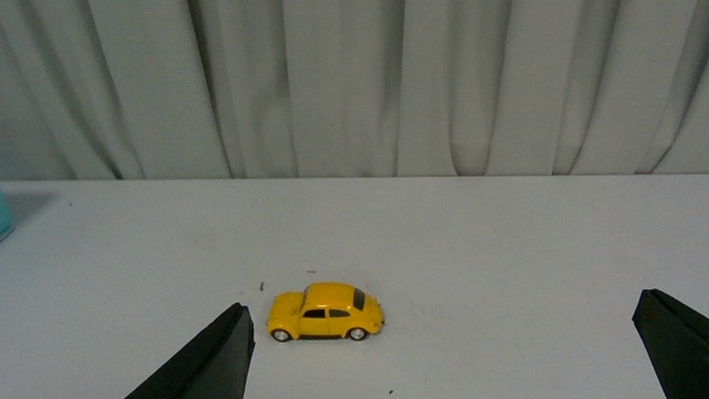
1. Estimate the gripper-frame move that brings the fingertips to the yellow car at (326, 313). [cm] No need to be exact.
6 cm left, 21 cm down and 22 cm forward.
